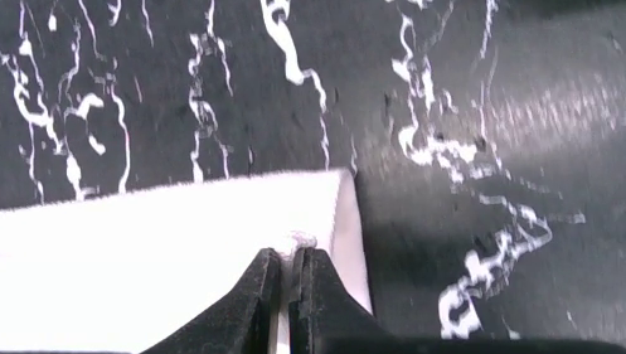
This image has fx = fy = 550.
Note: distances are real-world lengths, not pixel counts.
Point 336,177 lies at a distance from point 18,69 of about 7.2 inches.
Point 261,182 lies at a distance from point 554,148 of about 4.8 inches.
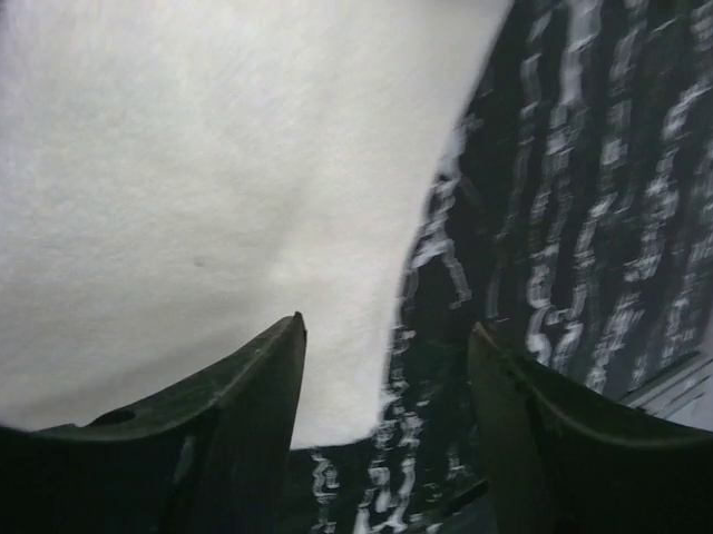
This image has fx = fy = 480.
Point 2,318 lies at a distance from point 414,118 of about 5.9 inches.
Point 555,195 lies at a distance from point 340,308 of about 6.8 inches.
